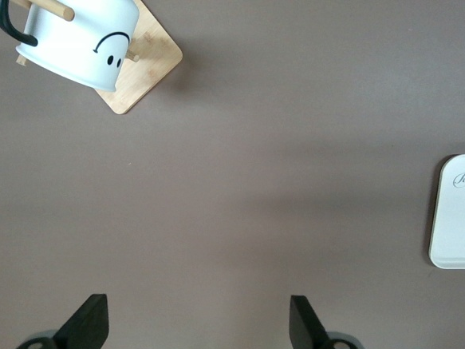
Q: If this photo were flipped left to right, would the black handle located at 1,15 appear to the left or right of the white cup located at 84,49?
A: Right
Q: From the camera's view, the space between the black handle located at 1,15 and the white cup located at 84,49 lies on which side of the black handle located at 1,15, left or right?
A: Right
